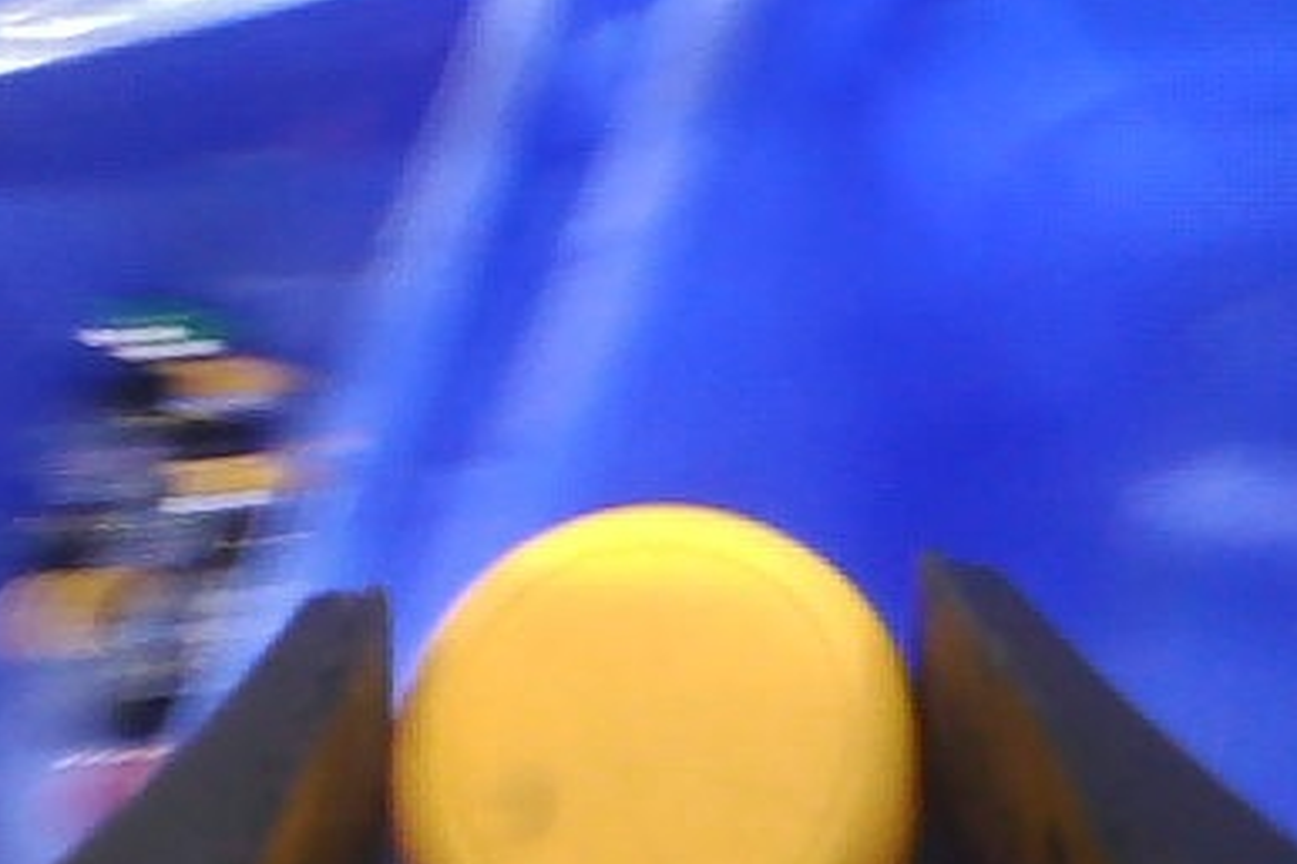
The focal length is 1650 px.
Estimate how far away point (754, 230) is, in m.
0.268
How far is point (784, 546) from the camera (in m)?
0.116
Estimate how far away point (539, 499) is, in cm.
25.0
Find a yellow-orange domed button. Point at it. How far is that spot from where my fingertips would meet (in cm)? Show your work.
Where the fingertips would meet: at (663, 705), depth ≈ 11.7 cm
Yellow-orange domed button: at (656, 734), depth ≈ 10.7 cm
Ahead = object depth − fingertip depth = 10.7 − 11.7 = -1.0 cm
Right of the fingertips ≈ -0.1 cm
Down from the fingertips ≈ -0.1 cm
Straight-line distance = √(ahead² + right² + down²) = √((-1.0)² + (-0.1)² + (-0.1)²) = 1.0 cm
